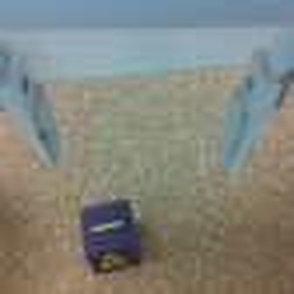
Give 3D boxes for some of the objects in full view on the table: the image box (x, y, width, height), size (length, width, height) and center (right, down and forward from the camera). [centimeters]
1. purple cube: [80, 200, 60, 73]; [3.4, 3.4, 3.5]; [-2.4, 6.4, 25.6] cm

